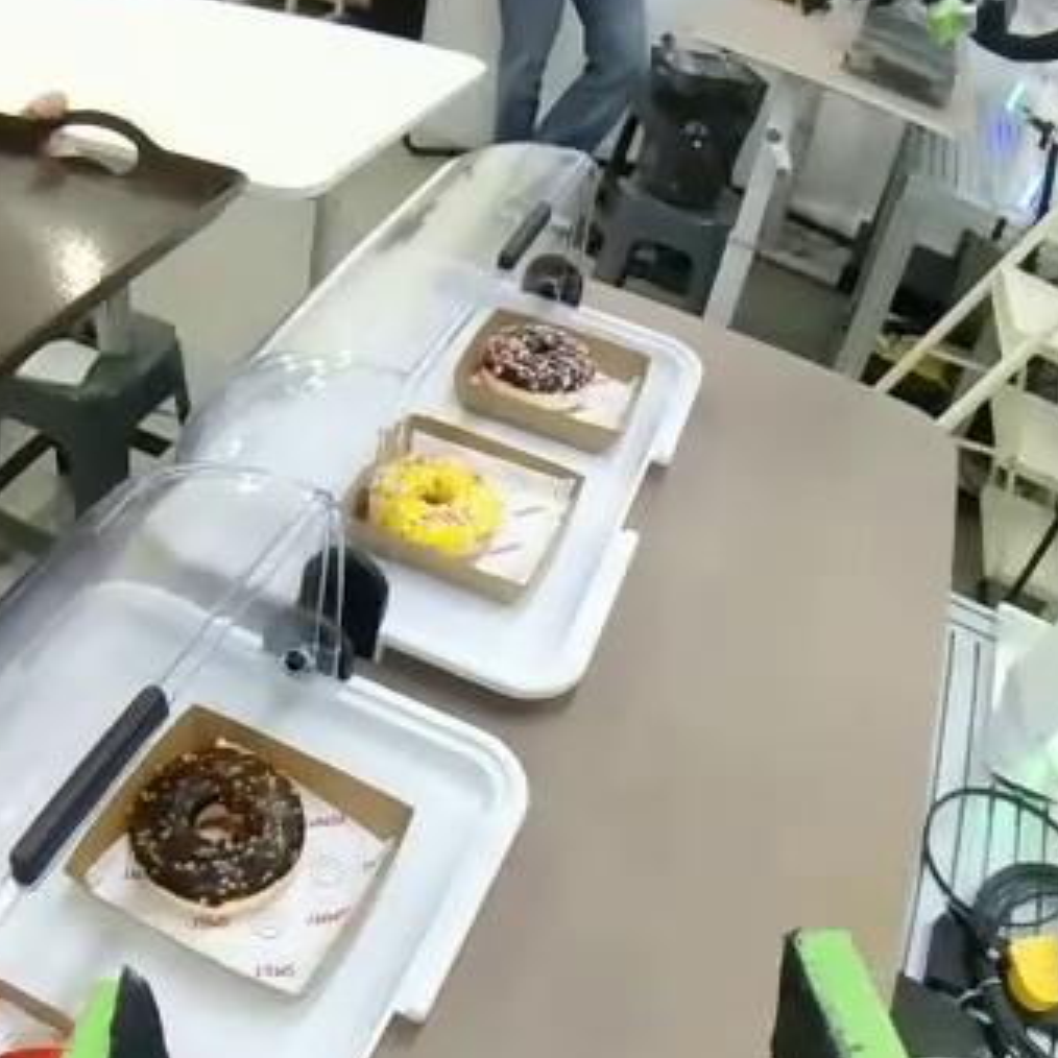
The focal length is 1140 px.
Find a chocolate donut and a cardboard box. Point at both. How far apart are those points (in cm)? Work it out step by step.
Chocolate donut: at (211, 862), depth ≈ 57.1 cm
Cardboard box: at (477, 577), depth ≈ 73.8 cm
Offset in the image plane ≈ 21.6 cm
Depth offset = 73.8 - 57.1 = 16.7 cm
Straight-line distance = sqrt(offset in the image plane^2 + depth offset^2) = sqrt(21.6^2 + 16.7^2) = 27.3 cm
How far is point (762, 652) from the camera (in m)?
0.757
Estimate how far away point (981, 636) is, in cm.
100.2
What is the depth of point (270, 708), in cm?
66.8
